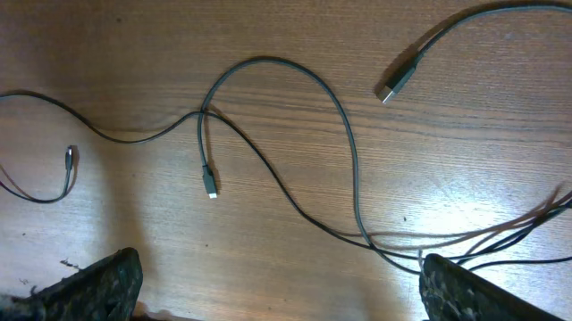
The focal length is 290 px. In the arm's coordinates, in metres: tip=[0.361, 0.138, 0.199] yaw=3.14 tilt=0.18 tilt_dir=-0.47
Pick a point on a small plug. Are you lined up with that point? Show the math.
Small plug: at (209, 181)
Going straight down, the gripper lands at: (318, 125)
Offset right in the image ≈ -0.118 m
Offset up in the image ≈ -0.068 m
Image right, in the arm's axes = (cos(yaw), sin(yaw)) = (cos(3.14), sin(3.14)) = (-1.000, 0.002)
Image up, in the arm's axes = (-sin(yaw), cos(yaw)) = (-0.002, -1.000)
Move = offset right · image right + offset up · image up = -0.118 · (-1.000, 0.002) + (-0.068) · (-0.002, -1.000) = (0.118, 0.068) m
Goal = tip + move = (0.361, 0.138) + (0.118, 0.068) = (0.479, 0.206) m
Distance to move = √(0.118² + 0.068²) = 0.136 m
Lined up (within 0.02 m)? 0.136 ≥ 0.02, so no
